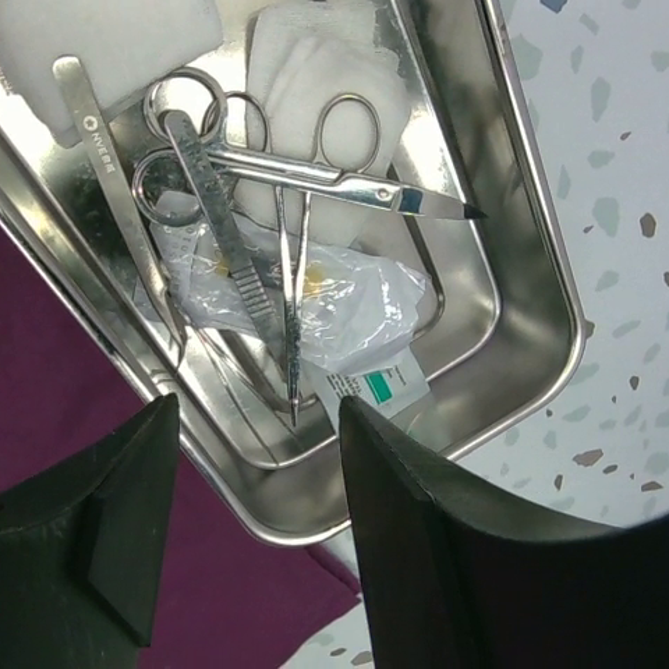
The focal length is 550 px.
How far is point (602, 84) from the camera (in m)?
0.229
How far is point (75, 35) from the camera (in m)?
0.169
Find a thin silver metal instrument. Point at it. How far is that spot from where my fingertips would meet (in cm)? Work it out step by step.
Where the fingertips would meet: at (258, 409), depth ~ 14.9 cm
Thin silver metal instrument: at (77, 91), depth ~ 17.6 cm
Ahead = object depth - fingertip depth = 17.6 - 14.9 = 2.7 cm
Right of the fingertips ~ -5.9 cm
Down from the fingertips ~ -10.0 cm
Straight-line distance = sqrt(ahead**2 + right**2 + down**2) = sqrt(2.7**2 + (-5.9)**2 + (-10.0)**2) = 11.9 cm
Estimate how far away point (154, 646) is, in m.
0.290
